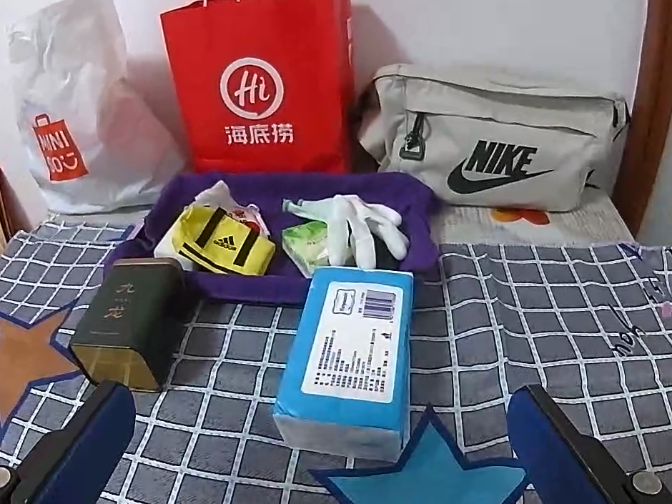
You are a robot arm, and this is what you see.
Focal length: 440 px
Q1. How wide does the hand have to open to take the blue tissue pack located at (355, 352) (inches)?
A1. Something like 3.6 in.

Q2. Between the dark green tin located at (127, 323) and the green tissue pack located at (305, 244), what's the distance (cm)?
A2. They're about 20.6 cm apart.

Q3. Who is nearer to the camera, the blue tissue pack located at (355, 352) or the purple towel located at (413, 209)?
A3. The blue tissue pack.

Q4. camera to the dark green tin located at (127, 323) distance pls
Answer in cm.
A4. I'd say 35.1 cm.

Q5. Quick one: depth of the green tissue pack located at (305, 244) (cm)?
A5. Roughly 47.3 cm from the viewpoint.

